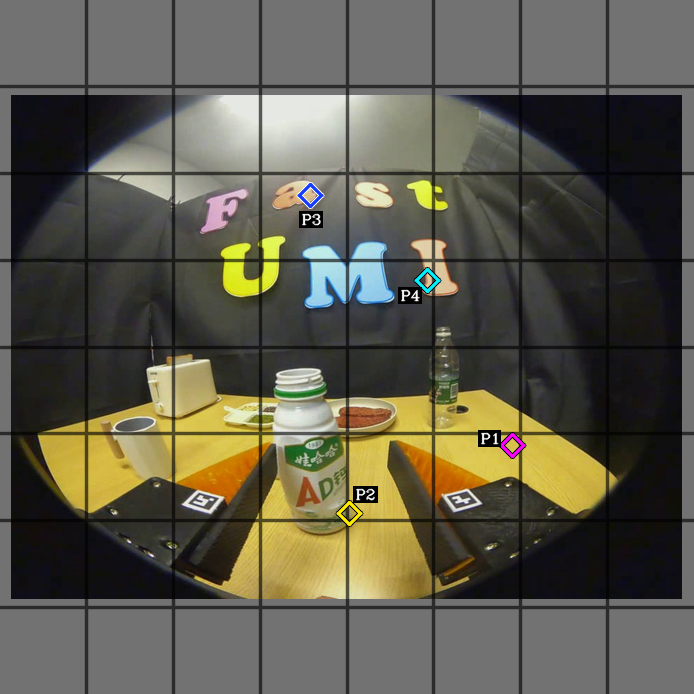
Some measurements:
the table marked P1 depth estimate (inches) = 10.3
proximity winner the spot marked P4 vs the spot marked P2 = spot marked P2
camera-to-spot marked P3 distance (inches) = 32.4
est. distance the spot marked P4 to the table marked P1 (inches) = 27.9
